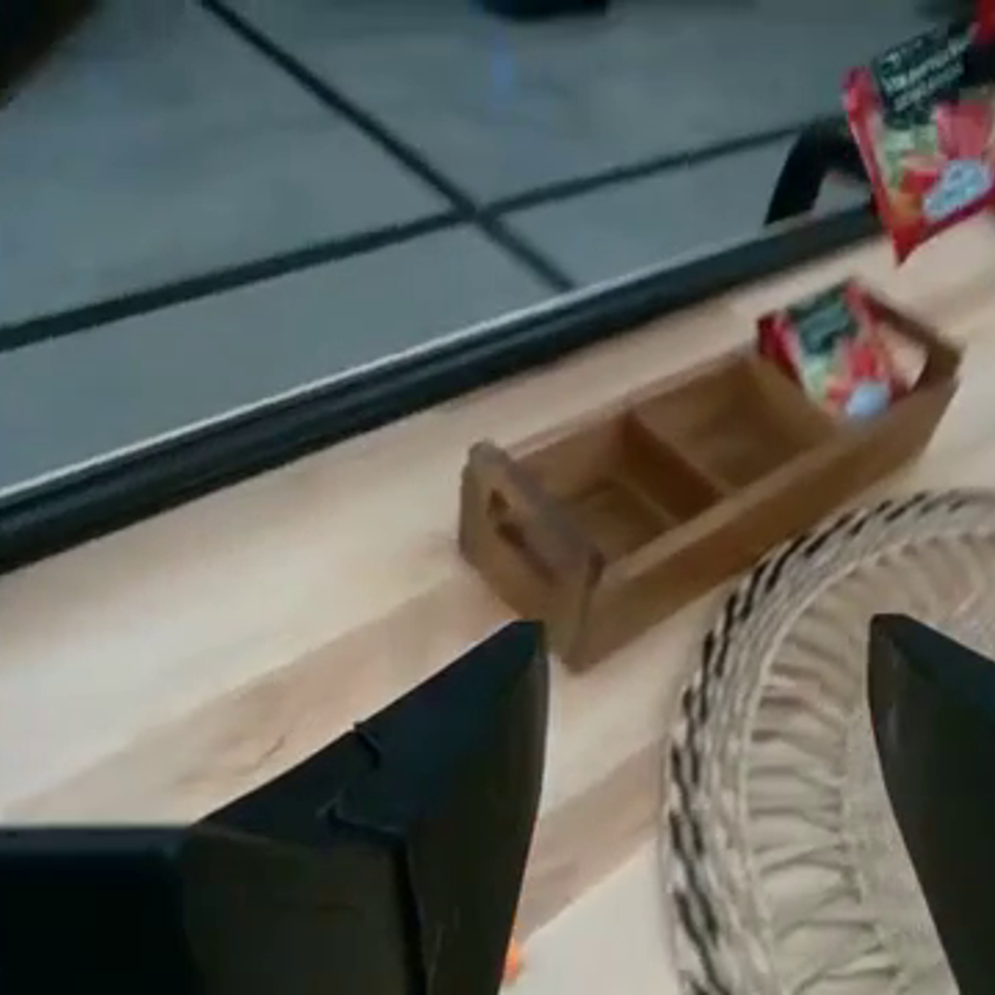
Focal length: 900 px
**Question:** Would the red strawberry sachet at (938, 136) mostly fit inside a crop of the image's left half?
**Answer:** no

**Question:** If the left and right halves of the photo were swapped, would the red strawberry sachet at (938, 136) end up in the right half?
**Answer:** no

